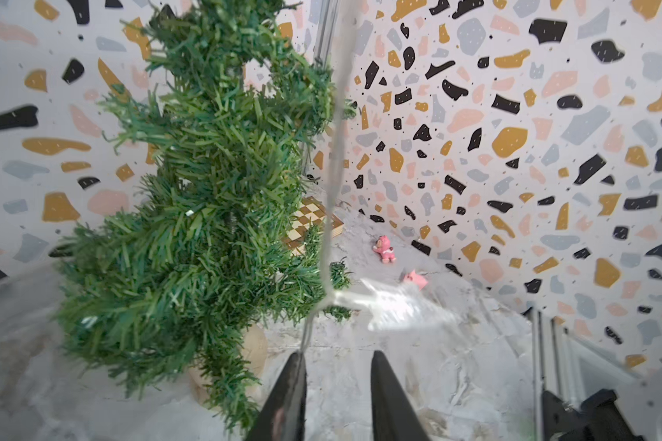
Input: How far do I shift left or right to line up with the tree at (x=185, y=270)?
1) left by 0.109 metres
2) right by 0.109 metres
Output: 1)
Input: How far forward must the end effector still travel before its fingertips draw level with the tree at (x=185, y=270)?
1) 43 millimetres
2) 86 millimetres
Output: 2)
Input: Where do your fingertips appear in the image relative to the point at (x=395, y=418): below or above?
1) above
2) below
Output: 1)
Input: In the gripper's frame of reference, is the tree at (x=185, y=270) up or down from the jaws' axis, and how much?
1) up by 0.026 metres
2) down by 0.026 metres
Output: 2)
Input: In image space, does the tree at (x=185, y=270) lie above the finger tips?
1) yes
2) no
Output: 1)
